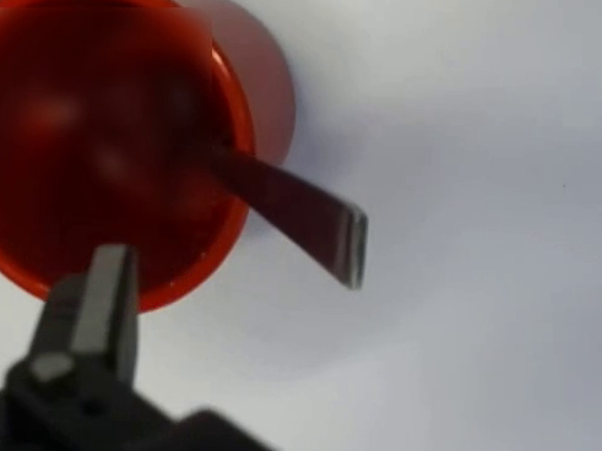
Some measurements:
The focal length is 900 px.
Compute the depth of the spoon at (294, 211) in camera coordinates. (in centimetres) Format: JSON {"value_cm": 18.6}
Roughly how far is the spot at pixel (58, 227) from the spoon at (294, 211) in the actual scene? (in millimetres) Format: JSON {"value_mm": 113}
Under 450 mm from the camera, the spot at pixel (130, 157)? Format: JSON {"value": true}
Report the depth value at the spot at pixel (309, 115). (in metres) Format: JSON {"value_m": 0.296}
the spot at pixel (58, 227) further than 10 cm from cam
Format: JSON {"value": true}
